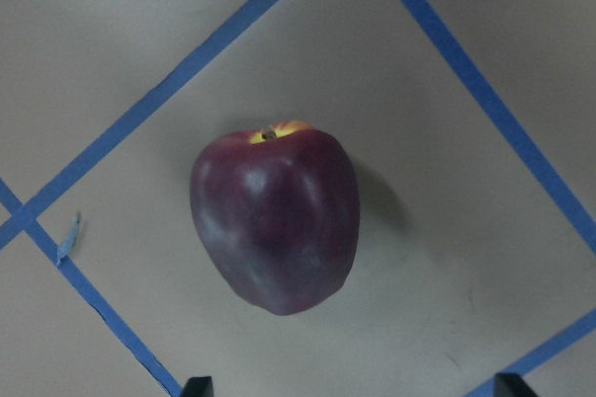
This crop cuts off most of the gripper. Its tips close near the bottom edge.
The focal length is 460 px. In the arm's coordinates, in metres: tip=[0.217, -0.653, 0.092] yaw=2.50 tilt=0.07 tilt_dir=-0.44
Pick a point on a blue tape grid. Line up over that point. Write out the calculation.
Blue tape grid: pixel (23, 213)
Where the gripper would land: (351, 303)
Offset right in the image ≈ -0.182 m
Offset up in the image ≈ 0.053 m
Image right, in the arm's axes = (cos(yaw), sin(yaw)) = (cos(2.50), sin(2.50)) = (-0.801, 0.598)
Image up, in the arm's axes = (-sin(yaw), cos(yaw)) = (-0.598, -0.801)
Move = offset right × image right + offset up × image up = -0.182 × (-0.801, 0.598) + 0.053 × (-0.598, -0.801) = (0.114, -0.151) m
New position = tip + move = (0.217, -0.653) + (0.114, -0.151) = (0.331, -0.804) m
Length of the move = √(0.114² + (-0.151)²) = 0.189 m
Lined up before the move (within 0.02 m)? 0.189 ≥ 0.02, so no
